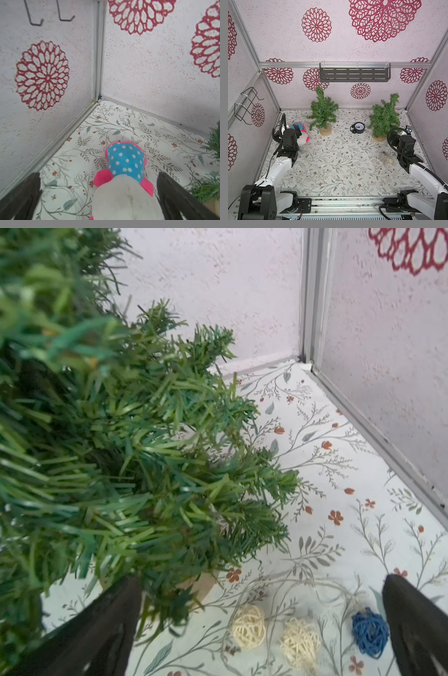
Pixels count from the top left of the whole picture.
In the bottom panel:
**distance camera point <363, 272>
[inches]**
13 inches, roughly.

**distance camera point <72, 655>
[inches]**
3 inches, roughly.

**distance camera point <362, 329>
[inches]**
14 inches, roughly.

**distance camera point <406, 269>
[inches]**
10 inches, roughly.

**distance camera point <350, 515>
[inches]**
11 inches, roughly.

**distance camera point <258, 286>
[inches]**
18 inches, roughly.

